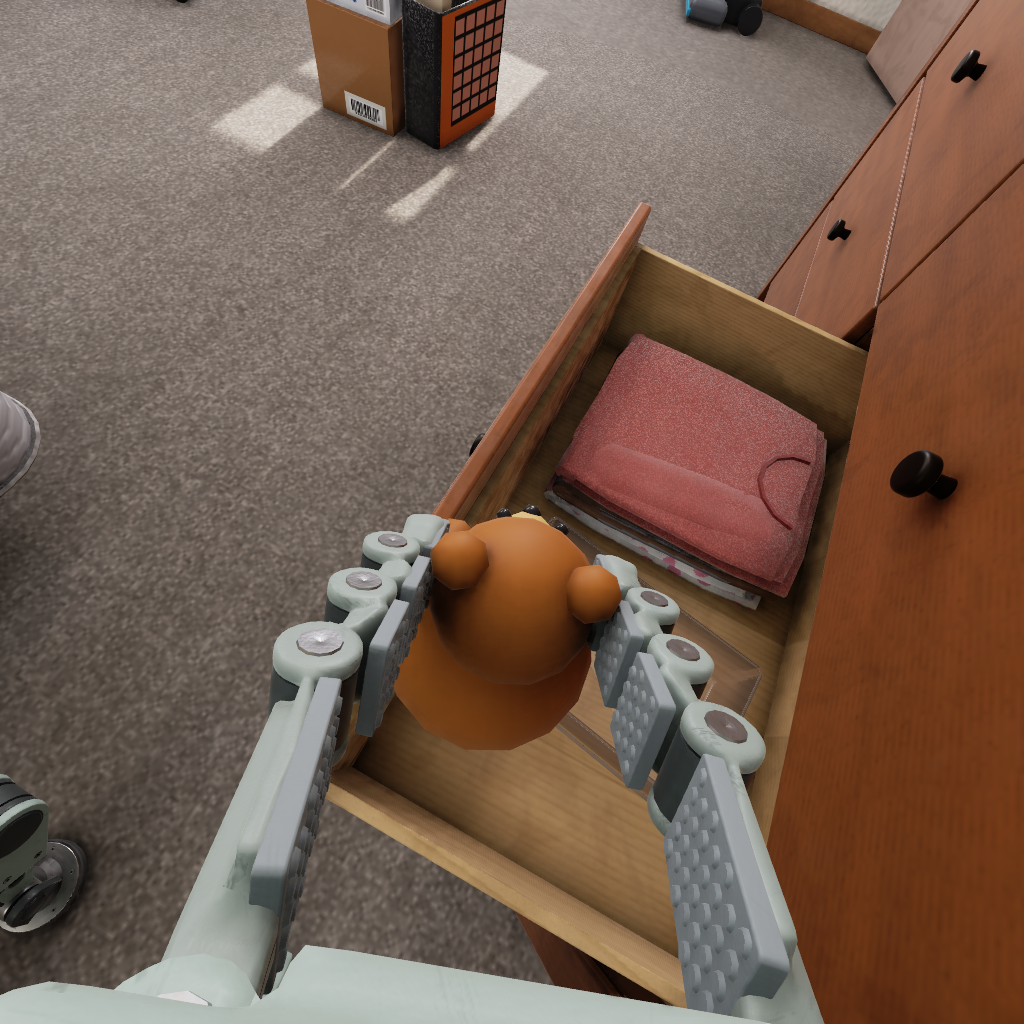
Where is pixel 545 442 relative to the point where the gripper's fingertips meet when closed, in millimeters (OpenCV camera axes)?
(42, -114, 499)

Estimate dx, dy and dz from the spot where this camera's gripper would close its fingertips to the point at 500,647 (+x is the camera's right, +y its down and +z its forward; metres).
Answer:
(-0.004, 0.010, -0.021)

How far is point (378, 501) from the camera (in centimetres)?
91.5

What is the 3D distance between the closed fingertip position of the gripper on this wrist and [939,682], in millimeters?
238

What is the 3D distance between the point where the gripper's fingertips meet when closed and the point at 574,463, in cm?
40.6

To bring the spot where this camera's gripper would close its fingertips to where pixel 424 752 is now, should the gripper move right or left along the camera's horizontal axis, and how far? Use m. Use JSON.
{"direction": "left", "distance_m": 0.084}

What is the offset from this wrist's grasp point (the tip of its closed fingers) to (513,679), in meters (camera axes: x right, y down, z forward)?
(-0.001, 0.021, -0.012)

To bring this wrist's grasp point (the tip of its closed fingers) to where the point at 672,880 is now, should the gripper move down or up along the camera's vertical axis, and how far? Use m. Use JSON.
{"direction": "down", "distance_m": 0.038}

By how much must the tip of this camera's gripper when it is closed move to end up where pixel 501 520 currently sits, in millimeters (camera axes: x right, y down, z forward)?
(-4, -22, -3)

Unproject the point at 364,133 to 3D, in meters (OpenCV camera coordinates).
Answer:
(-0.405, -1.040, 1.370)

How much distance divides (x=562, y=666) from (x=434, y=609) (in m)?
0.039

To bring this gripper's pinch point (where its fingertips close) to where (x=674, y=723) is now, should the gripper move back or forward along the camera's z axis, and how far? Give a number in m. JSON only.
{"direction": "back", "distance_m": 0.044}

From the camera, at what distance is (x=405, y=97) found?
4.334 ft

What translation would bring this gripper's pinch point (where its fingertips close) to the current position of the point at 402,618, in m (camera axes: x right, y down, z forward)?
(-0.024, -0.002, -0.045)

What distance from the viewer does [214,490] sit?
0.877 meters

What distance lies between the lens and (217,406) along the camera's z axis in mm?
948

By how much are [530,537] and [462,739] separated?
8.8cm

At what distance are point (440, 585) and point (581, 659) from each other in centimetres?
6.5

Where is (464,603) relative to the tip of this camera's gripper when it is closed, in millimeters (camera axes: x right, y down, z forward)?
(-13, -1, -18)

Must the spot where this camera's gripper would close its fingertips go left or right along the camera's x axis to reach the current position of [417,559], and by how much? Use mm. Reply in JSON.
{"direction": "left", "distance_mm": 26}
